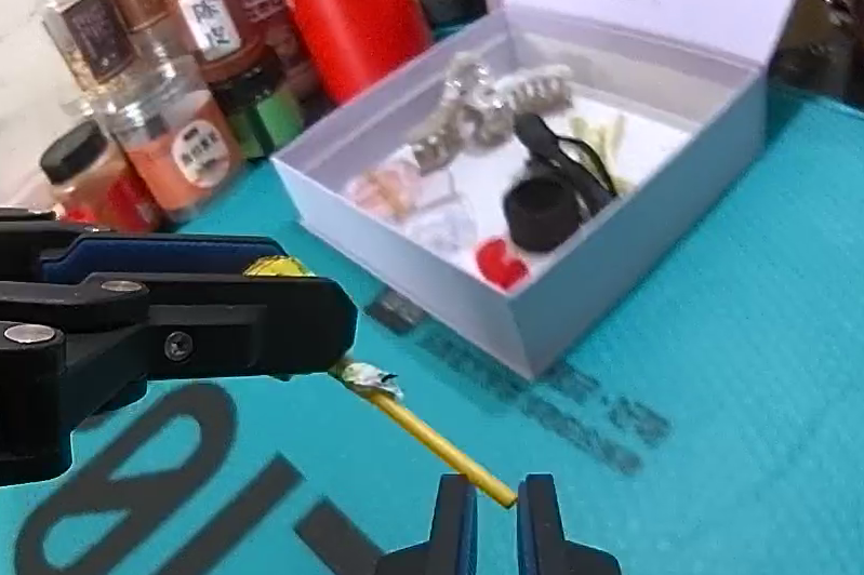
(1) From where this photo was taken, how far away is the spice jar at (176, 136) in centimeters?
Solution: About 45.0 cm.
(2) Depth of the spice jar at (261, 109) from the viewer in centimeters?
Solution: Its depth is about 50.9 cm.
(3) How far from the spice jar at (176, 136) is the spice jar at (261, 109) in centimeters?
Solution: About 8.4 cm, straight-line.
